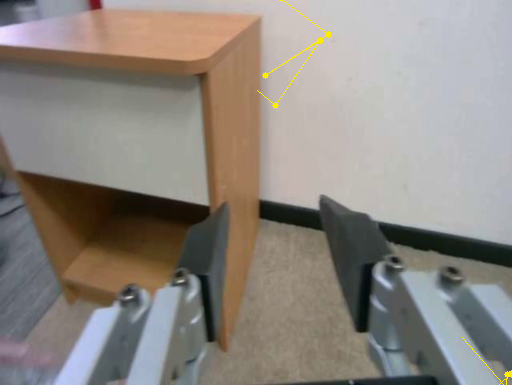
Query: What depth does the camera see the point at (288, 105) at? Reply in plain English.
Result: The distance from the camera to the point at (288, 105) is 0.718 m.
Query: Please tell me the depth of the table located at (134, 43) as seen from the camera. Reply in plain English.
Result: From the viewpoint of this photo, the table located at (134, 43) is 0.366 m away.
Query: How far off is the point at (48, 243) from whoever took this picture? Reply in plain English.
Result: From the lens, the point at (48, 243) is about 0.546 m away.
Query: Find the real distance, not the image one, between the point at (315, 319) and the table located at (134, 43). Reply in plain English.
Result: The point at (315, 319) and the table located at (134, 43) sit about 0.563 m from each other.
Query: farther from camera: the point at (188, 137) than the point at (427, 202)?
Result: No.
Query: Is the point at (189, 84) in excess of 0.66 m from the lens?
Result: No.
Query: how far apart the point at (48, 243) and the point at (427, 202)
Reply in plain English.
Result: The real-world distance between the point at (48, 243) and the point at (427, 202) is approximately 0.982 m.
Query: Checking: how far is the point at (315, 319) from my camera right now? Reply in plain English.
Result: In this image, the depth of the point at (315, 319) is roughly 0.625 m.
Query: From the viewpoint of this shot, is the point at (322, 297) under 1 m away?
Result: Yes.
